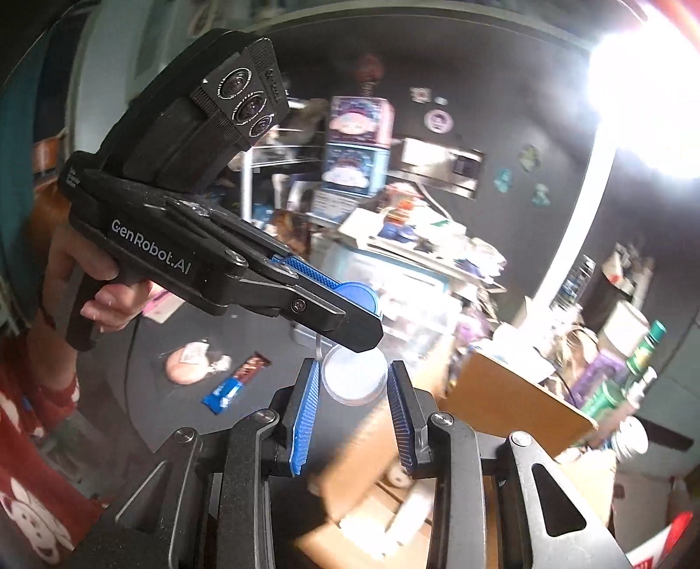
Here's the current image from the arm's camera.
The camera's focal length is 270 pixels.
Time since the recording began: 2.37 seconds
### Could you tell me how far apart the white cap seen at (x=355, y=379) and the wrapped bun seen at (x=190, y=367) really are (cm)?
Approximately 30.9 cm.

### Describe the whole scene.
A person in a red patterned sleeve holds a black gripper marked GenRobot.AI, and a second gripper reaches in from the bottom. Between them is a round, pale object. Around them is a cluttered dark desk with snacks, boxes, bottles and a bright lamp.

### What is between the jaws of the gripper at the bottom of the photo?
A round, whitish, translucent object

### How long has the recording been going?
2.37 seconds

### How far off is the chocolate bar seen at (x=236, y=385) from whoever took this picture (cm)?
Approximately 33.0 cm.

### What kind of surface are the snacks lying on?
They are lying on a dark desk or tabletop.

